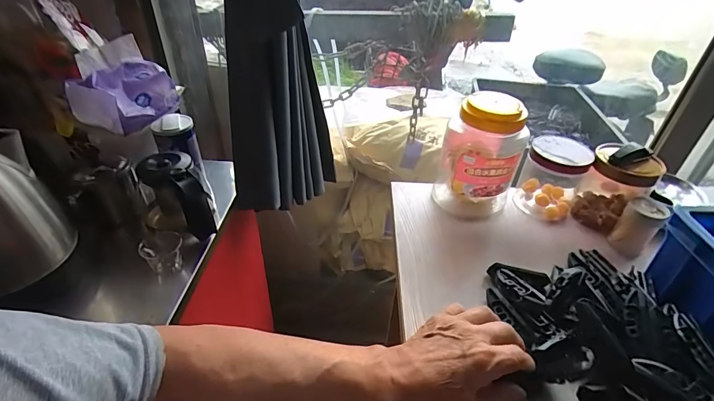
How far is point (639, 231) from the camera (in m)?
0.500
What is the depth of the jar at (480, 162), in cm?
55.4
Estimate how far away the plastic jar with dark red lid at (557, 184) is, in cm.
57.9
